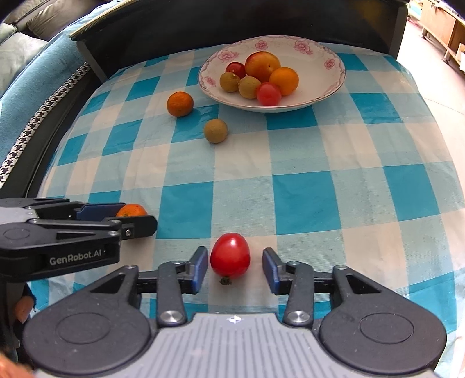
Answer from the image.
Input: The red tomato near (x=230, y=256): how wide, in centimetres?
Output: About 2.8 cm
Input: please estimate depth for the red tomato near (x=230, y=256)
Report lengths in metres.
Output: About 0.132 m
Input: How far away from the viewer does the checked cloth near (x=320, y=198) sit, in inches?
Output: About 7.0 in
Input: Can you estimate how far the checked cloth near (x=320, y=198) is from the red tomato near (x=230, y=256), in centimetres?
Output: About 9.6 cm
